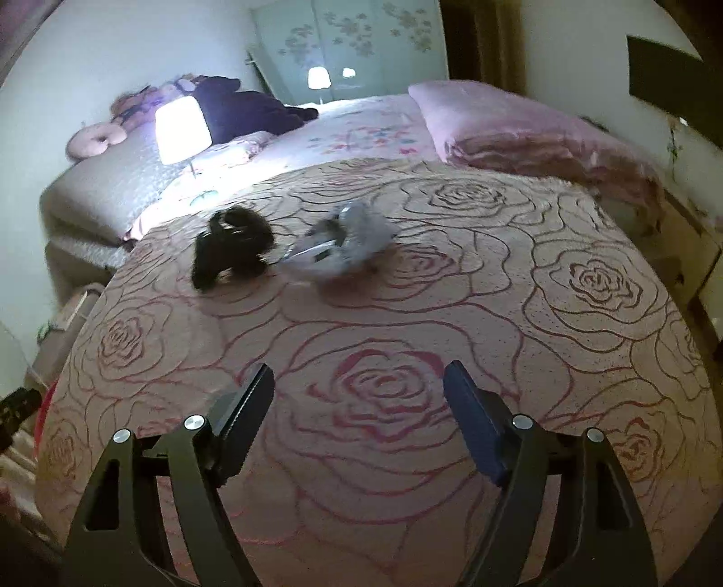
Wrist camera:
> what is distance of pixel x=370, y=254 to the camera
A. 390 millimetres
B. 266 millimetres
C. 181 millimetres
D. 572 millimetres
C
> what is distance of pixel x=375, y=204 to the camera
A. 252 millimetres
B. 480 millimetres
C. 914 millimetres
A
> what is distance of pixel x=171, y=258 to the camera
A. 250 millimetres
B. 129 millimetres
A
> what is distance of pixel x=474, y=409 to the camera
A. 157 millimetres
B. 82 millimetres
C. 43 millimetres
B
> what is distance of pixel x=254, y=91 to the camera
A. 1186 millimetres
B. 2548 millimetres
A
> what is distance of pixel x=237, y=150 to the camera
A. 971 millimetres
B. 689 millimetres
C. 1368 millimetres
A
